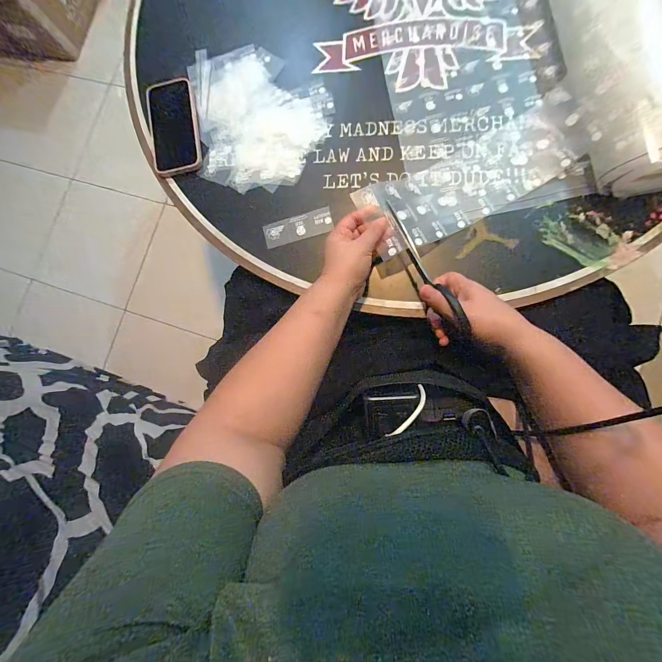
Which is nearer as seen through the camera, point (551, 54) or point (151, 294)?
point (551, 54)

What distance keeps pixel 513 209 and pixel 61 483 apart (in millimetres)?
1145

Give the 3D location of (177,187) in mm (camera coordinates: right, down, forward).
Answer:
(-242, -227, 500)

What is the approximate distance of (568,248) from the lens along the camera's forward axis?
419 mm

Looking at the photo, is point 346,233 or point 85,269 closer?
point 346,233

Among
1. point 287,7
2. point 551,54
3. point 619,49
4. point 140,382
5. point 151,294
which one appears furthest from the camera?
point 151,294

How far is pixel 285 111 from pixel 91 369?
1.080m

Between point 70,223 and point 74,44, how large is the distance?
68.2 centimetres

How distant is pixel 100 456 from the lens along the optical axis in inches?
31.20

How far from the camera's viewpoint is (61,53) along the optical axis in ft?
4.004

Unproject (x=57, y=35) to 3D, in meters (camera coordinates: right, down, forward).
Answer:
(-1.025, -1.106, 1.187)

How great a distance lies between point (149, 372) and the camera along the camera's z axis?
1.079 meters

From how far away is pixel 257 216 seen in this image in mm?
479

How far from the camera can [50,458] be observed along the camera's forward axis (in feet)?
2.631

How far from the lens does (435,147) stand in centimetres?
45.7

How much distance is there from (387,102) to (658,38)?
1.083 feet

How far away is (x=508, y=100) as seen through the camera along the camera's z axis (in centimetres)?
45.4

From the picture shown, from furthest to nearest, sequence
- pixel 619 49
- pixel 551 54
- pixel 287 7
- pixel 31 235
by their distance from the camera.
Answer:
pixel 31 235, pixel 287 7, pixel 551 54, pixel 619 49

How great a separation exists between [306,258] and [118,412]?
70.7 centimetres

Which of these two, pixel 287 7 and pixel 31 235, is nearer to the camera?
pixel 287 7

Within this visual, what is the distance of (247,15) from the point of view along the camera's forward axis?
1.716ft

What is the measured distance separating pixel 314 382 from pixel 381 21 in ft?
1.851

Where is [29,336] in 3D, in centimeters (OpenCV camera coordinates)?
(-126.7, 2.1, 133.3)
